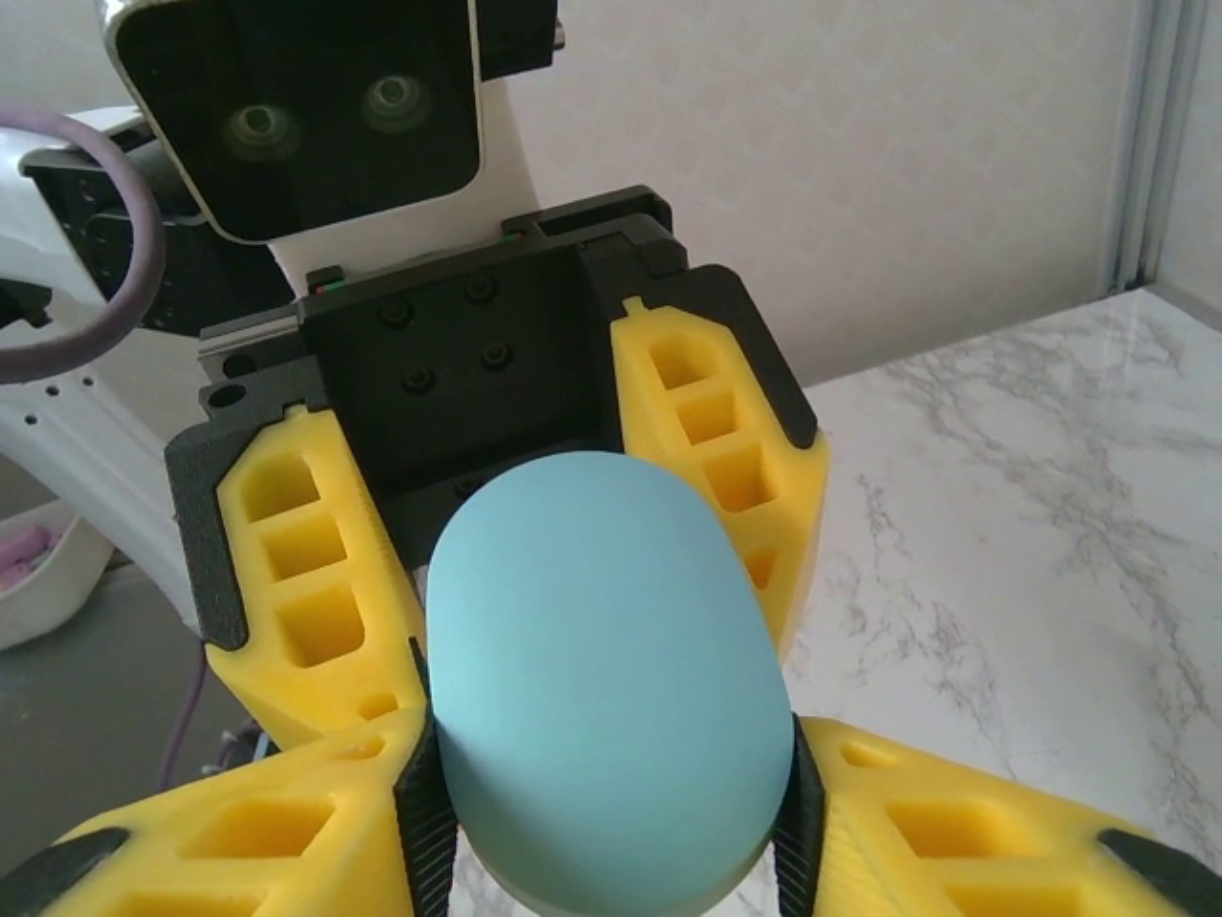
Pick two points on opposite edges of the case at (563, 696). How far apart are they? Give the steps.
Physical size: about 4.0 cm
Endpoints: (436, 720), (776, 658)
Size in the image = sqrt((776 - 436)^2 + (720 - 658)^2) = 346 px
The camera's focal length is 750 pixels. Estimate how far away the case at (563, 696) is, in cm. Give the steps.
Distance from the camera = focal length * physical size / size in the image = 750 * 4.0 / 346 = 8.7 cm
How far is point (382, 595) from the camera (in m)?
0.107
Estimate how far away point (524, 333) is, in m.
0.154
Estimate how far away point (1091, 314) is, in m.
0.690
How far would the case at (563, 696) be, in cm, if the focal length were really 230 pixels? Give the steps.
Distance from the camera = focal length * physical size / size in the image = 230 * 4.0 / 346 = 2.7 cm
